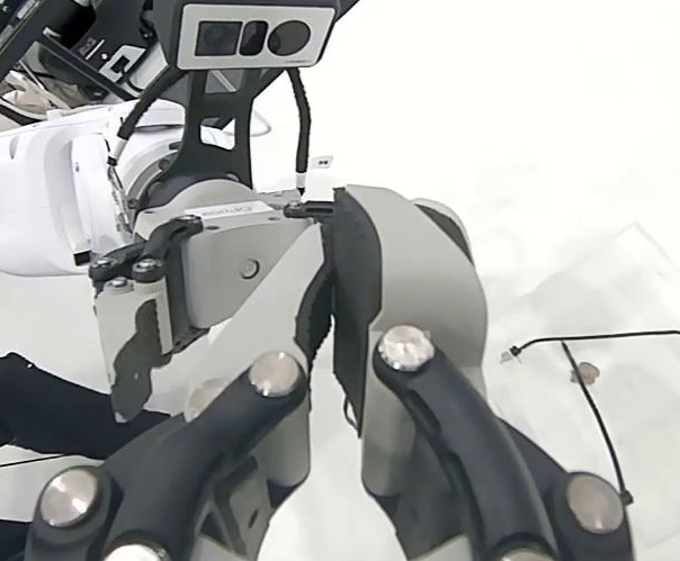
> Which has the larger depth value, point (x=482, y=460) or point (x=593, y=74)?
Farther: point (x=593, y=74)
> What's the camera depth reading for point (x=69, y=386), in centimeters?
Point (x=69, y=386) sits about 95.5 cm away.
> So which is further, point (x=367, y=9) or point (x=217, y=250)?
Point (x=367, y=9), I'd say.
